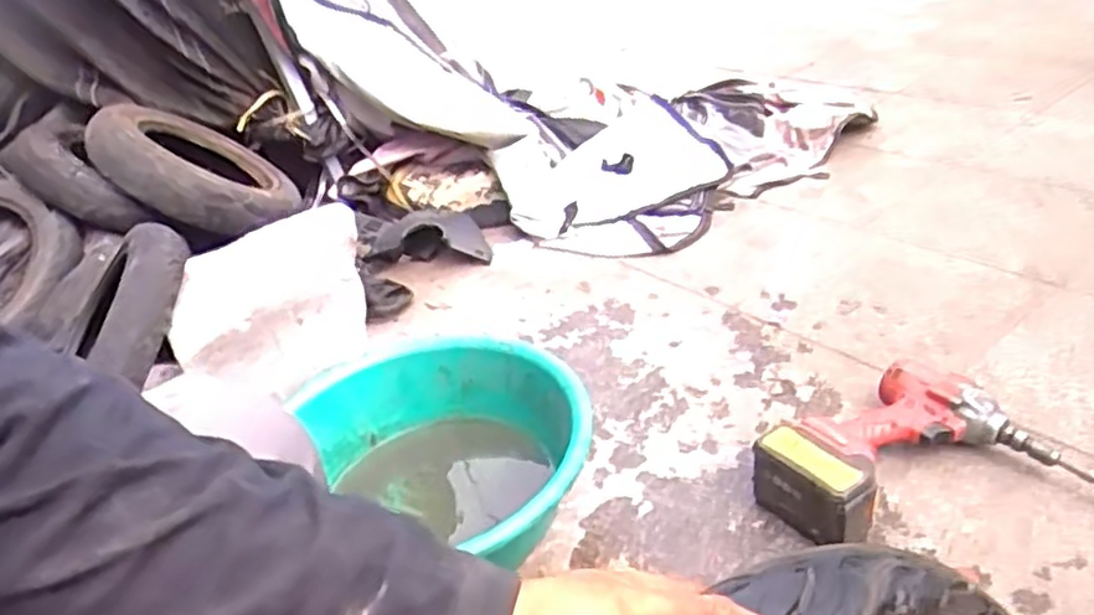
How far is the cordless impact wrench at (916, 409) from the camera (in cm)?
79.4
